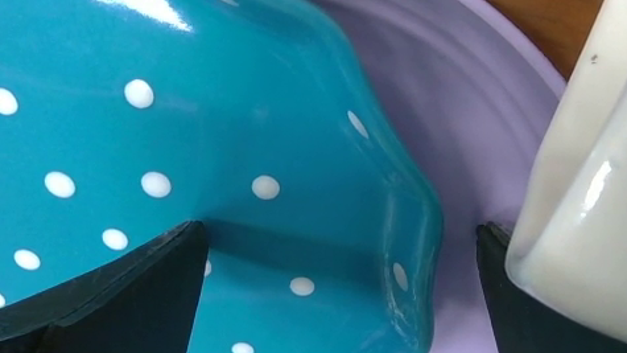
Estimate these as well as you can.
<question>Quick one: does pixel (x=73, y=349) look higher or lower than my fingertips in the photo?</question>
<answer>Pixel (x=73, y=349) is lower in the photo.</answer>
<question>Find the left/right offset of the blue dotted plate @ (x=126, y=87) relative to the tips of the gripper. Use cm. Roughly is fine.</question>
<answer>About 5cm to the left.</answer>
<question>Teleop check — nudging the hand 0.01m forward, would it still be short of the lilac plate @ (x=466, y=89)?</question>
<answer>Yep</answer>
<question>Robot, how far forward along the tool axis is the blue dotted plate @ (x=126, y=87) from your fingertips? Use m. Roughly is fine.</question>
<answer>It's 0.02m.</answer>
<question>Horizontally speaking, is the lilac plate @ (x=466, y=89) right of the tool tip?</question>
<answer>Yep</answer>
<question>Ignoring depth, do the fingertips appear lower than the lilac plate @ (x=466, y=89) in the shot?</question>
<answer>Yep.</answer>
